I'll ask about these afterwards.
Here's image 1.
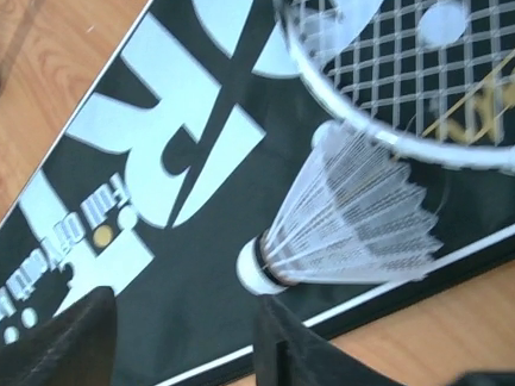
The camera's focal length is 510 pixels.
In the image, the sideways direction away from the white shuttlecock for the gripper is left.
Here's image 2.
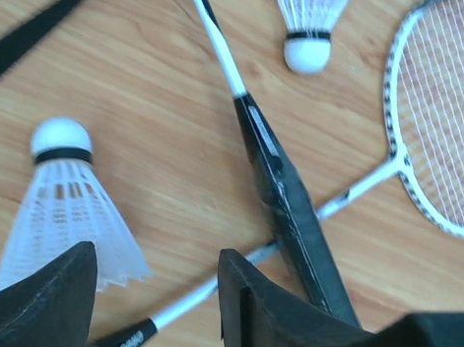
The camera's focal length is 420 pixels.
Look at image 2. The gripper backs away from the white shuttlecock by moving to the right.
